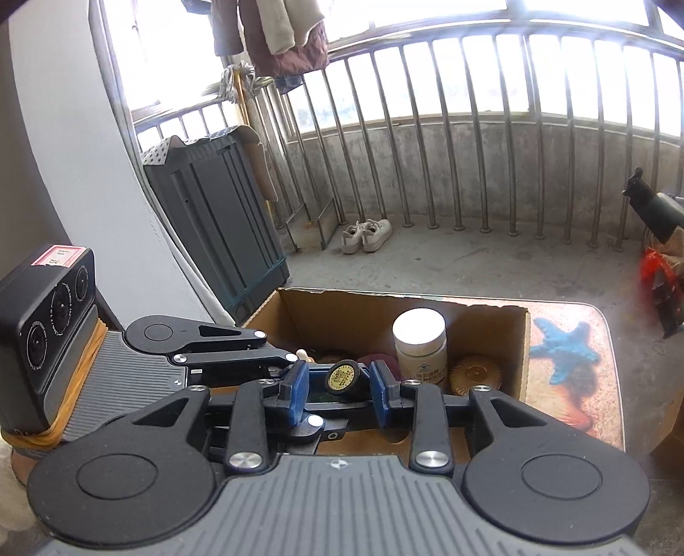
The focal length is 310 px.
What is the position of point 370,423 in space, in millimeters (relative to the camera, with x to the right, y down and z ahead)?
(13, 58, 131)

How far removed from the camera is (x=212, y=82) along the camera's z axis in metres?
1.505

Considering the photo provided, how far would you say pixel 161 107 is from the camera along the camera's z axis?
1283mm

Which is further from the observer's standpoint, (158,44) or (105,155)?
(158,44)

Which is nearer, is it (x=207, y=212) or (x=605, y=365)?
(x=605, y=365)

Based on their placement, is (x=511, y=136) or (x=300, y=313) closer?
(x=300, y=313)

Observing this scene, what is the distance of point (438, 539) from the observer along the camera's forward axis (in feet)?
0.123

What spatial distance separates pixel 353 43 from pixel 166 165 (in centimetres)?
99.4

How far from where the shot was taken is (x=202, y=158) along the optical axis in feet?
3.354

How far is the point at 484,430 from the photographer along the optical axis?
6.8 cm

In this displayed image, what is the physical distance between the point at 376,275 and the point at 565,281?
806 mm

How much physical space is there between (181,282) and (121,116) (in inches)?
23.37

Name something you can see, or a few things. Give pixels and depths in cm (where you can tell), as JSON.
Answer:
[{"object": "gold cap", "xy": [342, 377]}, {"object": "gold ribbed lid", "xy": [475, 374], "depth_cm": 30.0}, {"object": "white-capped bottle", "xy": [421, 347], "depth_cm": 27.9}, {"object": "open cardboard box", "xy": [492, 319], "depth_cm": 28.8}, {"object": "metal railing", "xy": [470, 128], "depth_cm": 119.4}, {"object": "dark cabinet", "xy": [214, 214], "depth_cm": 112.3}]

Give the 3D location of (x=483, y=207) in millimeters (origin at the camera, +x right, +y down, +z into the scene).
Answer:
(669, -387, 1364)

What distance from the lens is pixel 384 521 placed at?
0.138ft

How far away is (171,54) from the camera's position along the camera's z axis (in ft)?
4.161

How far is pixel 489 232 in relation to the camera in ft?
4.593

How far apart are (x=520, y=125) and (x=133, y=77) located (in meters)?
1.902
